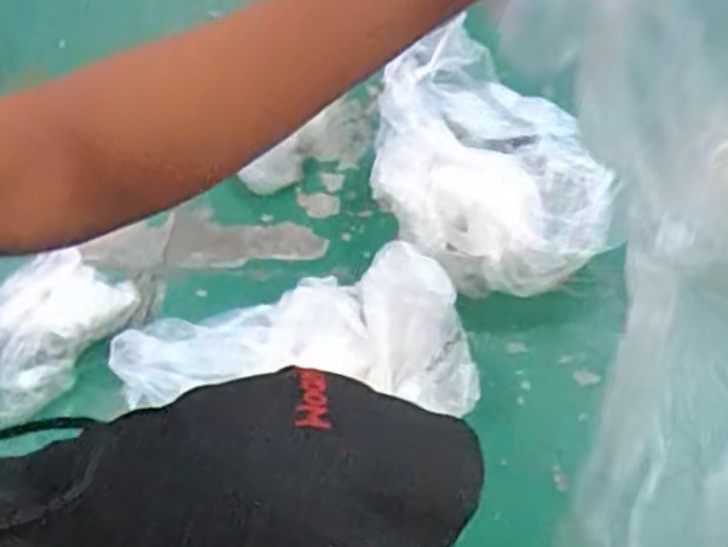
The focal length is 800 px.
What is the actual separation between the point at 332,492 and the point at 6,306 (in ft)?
2.285

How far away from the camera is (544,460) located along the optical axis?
819 mm

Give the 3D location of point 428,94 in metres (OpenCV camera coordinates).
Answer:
(0.084, -0.234, 1.039)

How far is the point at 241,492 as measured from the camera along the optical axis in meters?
0.363

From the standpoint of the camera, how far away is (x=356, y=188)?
1.065 metres

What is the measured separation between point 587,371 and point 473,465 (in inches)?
22.36

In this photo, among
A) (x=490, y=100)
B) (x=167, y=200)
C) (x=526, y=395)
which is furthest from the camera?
(x=490, y=100)

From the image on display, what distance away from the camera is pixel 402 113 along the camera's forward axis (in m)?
0.958

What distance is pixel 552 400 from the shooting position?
863mm

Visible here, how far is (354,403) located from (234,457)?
0.192ft

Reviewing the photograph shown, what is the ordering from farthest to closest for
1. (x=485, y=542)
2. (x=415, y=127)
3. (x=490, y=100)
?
1. (x=490, y=100)
2. (x=415, y=127)
3. (x=485, y=542)

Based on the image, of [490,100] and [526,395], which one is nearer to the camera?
[526,395]

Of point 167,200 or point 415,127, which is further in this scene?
point 415,127

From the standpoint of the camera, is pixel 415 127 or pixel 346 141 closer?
pixel 415 127

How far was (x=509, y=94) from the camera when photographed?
1054 millimetres

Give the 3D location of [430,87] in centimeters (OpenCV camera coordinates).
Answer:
(8.8, -24.3, 103.9)

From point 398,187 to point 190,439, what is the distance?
0.615 metres

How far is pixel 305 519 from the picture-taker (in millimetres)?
363

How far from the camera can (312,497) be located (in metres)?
0.361

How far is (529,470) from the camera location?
81.2cm

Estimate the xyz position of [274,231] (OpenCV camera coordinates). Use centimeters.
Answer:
(-11.5, -5.4, 103.0)

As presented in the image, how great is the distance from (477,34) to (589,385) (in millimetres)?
471
